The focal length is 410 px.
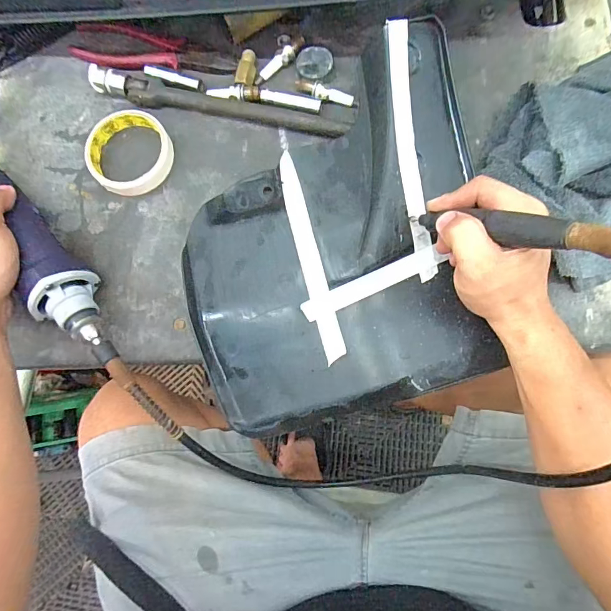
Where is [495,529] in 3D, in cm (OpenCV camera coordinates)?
(18.3, 21.6, 39.7)

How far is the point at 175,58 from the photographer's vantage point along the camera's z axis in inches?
17.78

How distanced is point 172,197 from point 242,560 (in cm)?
37.5

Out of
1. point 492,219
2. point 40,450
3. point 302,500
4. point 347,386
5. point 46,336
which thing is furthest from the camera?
point 40,450

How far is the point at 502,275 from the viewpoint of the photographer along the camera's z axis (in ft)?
0.970

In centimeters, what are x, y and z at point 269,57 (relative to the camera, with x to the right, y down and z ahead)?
(-3.9, -27.1, 45.0)

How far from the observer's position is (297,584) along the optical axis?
401 mm

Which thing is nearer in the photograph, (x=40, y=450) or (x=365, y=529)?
(x=365, y=529)

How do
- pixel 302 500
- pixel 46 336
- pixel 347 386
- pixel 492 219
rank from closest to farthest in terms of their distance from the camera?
1. pixel 492 219
2. pixel 347 386
3. pixel 46 336
4. pixel 302 500

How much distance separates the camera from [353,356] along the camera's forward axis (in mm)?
374

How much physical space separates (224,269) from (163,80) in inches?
9.29

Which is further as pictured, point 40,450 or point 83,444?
point 40,450

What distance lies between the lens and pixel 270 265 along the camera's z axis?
379 mm

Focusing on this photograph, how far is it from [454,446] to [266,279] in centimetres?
32.1

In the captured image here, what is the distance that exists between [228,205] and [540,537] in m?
0.433

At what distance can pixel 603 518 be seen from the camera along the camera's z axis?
283mm

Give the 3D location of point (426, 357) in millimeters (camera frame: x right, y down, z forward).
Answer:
(110, 47, 374)

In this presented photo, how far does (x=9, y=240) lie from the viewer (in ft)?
1.172

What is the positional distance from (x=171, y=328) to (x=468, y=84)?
0.400 m

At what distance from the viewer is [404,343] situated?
0.377 meters

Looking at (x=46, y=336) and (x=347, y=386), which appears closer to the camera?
(x=347, y=386)

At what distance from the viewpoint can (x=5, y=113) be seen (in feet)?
1.520

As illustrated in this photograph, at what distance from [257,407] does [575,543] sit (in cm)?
26.3
